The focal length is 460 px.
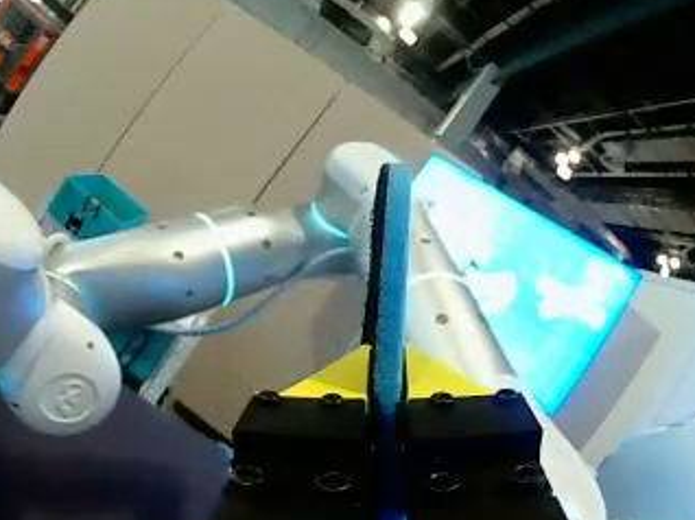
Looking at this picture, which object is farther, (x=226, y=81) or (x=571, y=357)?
(x=226, y=81)

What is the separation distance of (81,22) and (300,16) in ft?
25.013

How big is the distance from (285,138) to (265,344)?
37.24 inches

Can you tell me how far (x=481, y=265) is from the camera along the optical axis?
1728 mm

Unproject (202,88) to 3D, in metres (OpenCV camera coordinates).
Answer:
(-0.719, -0.798, 2.046)

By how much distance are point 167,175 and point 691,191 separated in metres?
8.195

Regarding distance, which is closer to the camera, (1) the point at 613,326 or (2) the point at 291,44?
(1) the point at 613,326

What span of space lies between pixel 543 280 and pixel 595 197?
26.137 feet

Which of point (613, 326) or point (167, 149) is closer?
point (613, 326)

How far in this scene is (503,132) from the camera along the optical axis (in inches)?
341.98

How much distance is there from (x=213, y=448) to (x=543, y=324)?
121.0cm

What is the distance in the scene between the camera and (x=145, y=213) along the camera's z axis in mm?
1844

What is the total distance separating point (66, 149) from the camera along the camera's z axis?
2.080 metres

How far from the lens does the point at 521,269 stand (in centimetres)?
166.1

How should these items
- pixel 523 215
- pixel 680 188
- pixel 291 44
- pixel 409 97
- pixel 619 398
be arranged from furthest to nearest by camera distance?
pixel 409 97
pixel 680 188
pixel 619 398
pixel 291 44
pixel 523 215

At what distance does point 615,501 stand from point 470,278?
53.39 inches

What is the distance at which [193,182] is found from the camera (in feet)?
6.771

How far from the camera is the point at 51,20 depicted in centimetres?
306.1

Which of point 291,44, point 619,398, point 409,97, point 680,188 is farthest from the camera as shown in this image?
point 409,97

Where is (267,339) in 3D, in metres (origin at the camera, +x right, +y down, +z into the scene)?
(-0.367, 0.374, 2.099)

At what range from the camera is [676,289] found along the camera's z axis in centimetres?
253.7

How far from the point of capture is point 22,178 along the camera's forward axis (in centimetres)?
210.2

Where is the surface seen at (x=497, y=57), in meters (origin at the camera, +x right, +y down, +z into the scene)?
(2.526, -3.369, 6.970)
